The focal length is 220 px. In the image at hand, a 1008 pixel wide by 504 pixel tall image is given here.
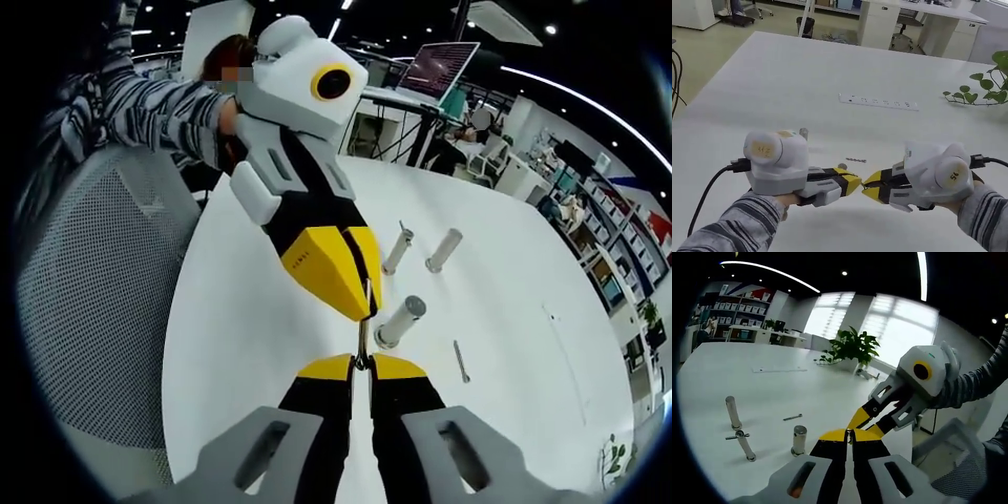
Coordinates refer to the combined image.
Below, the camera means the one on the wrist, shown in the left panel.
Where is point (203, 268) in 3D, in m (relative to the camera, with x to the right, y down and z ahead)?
(-0.166, 0.013, 0.213)

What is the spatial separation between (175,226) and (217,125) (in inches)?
6.99

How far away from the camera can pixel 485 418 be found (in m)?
0.159

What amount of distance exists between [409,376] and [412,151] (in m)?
0.797

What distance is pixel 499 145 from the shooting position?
2.202 metres

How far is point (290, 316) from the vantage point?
20.5 centimetres

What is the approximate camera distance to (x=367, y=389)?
17.2 centimetres

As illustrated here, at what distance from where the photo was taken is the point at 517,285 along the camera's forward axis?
1.064 ft

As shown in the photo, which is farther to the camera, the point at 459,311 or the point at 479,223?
the point at 479,223

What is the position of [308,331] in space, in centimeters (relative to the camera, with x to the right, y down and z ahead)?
(-3.9, 7.0, 20.0)

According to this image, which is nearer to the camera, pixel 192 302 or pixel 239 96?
pixel 239 96

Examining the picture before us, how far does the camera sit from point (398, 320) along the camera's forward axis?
0.178 m

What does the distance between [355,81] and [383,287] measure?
212 mm

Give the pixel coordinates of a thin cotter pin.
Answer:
(364, 332)

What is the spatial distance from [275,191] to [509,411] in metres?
0.321

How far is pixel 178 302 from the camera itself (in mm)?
178

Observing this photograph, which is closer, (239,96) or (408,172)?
(239,96)

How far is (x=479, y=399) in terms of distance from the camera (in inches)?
6.92
